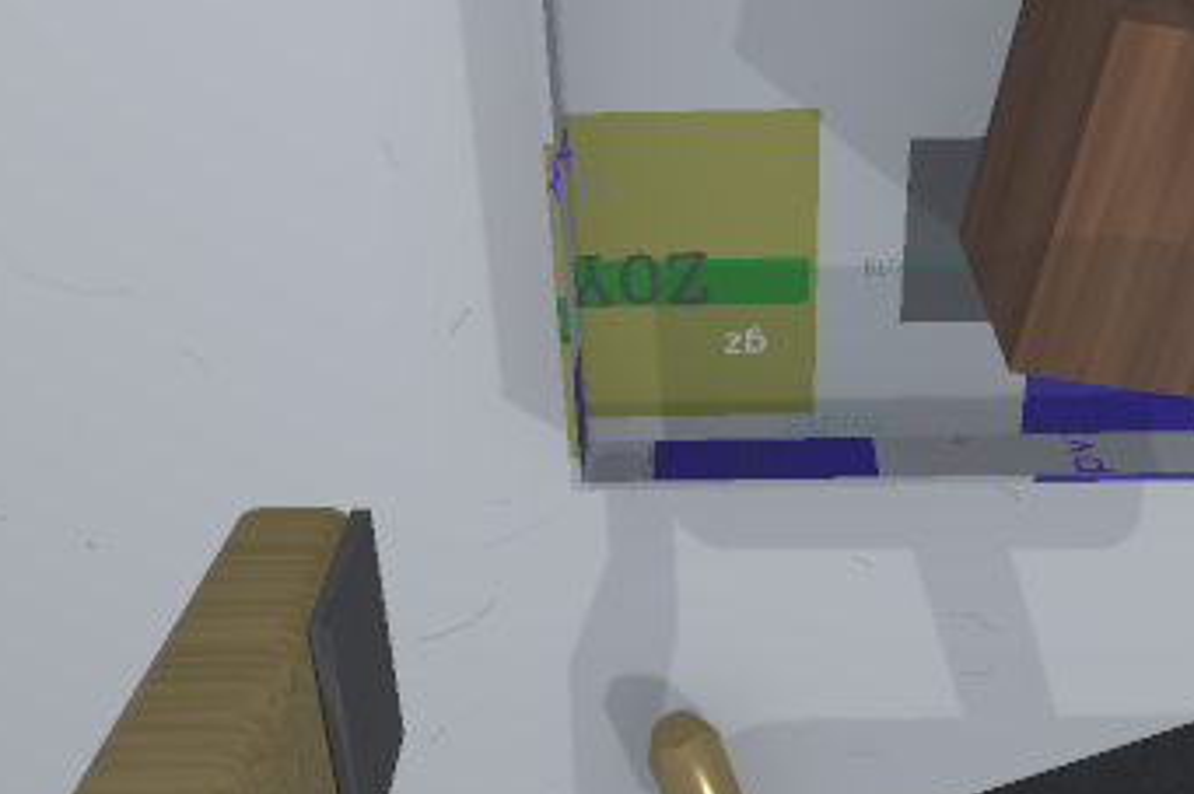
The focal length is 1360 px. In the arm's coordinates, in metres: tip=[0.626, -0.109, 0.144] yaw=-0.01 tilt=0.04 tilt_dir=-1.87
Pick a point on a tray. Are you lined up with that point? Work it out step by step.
Tray: at (866, 75)
Spot straight below the gripper: (852, 29)
Offset right in the picture ≈ 0.003 m
Offset up in the picture ≈ -0.009 m
Picture right, in the arm's axes = (cos(yaw), sin(yaw)) = (cos(-0.01), sin(-0.01)) = (1.000, -0.010)
Picture up, in the arm's axes = (-sin(yaw), cos(yaw)) = (0.010, 1.000)
Move = offset right × picture right + offset up × picture up = 0.003 × (1.000, -0.010) + (-0.009) × (0.010, 1.000) = (0.003, -0.009) m
Goal = tip + move = (0.626, -0.109) + (0.003, -0.009) = (0.629, -0.118) m
Length of the move = √(0.003² + (-0.009)²) = 0.009 m
Lined up (within 0.02 m)? 0.009 < 0.02, so yes
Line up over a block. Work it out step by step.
Block: at (1164, 169)
Spot straight below the gripper: (852, 29)
Offset right in the picture ≈ 0.043 m
Offset up in the picture ≈ -0.007 m
Picture right, in the arm's axes = (cos(yaw), sin(yaw)) = (cos(-0.01), sin(-0.01)) = (1.000, -0.010)
Picture up, in the arm's axes = (-sin(yaw), cos(yaw)) = (0.010, 1.000)
Move = offset right × picture right + offset up × picture up = 0.043 × (1.000, -0.010) + (-0.007) × (0.010, 1.000) = (0.043, -0.007) m
Goal = tip + move = (0.626, -0.109) + (0.043, -0.007) = (0.669, -0.116) m
Length of the move = √(0.043² + (-0.007)²) = 0.044 m
Lined up before moving (within 0.02 m)? 0.044 ≥ 0.02, so no
